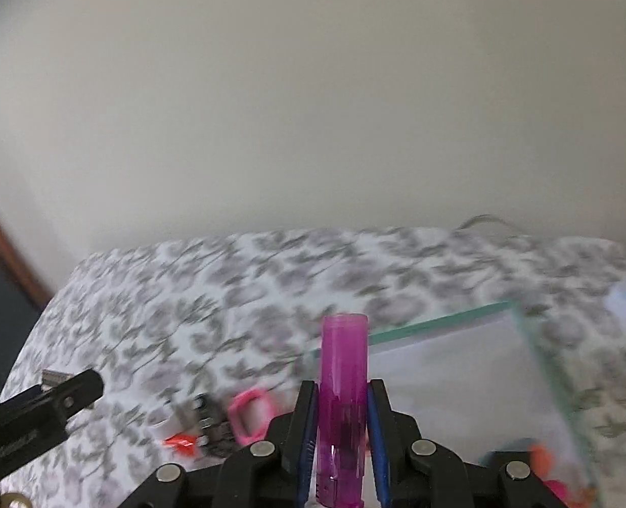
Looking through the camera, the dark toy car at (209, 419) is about 265 millimeters away.
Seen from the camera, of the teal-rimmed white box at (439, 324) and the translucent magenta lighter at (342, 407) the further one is the teal-rimmed white box.
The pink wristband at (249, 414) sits 292 millimeters from the camera.
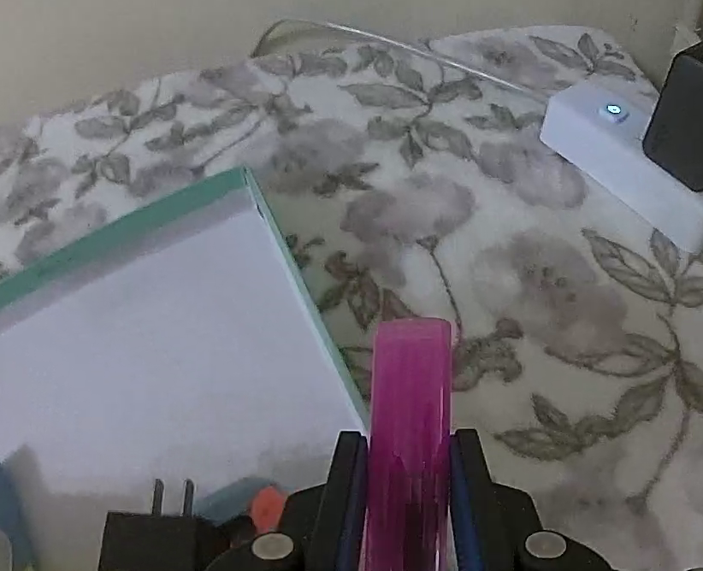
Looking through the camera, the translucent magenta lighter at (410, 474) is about 110 millimeters away.
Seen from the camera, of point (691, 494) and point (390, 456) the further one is point (691, 494).
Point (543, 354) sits 213 millimeters from the camera.
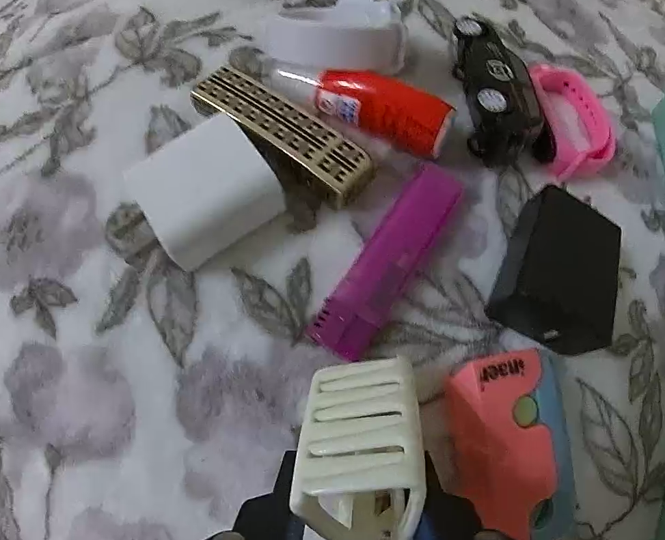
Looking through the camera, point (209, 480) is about 124 millimeters away.
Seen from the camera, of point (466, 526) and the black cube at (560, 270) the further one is the black cube at (560, 270).
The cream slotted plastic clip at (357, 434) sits 93 millimeters from the camera.
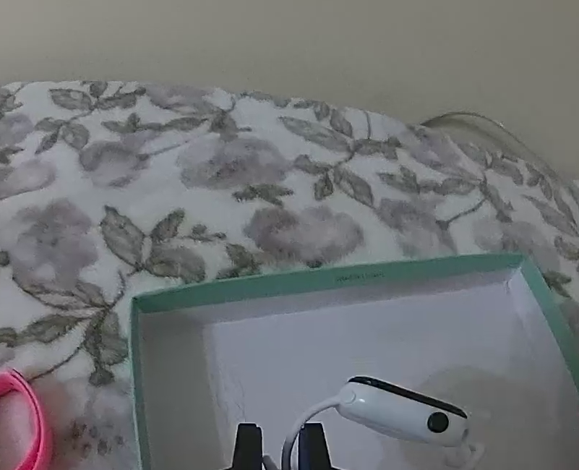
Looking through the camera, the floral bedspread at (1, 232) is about 240 millimeters away.
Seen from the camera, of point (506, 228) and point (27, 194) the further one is point (506, 228).
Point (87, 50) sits 371 millimeters from the camera.
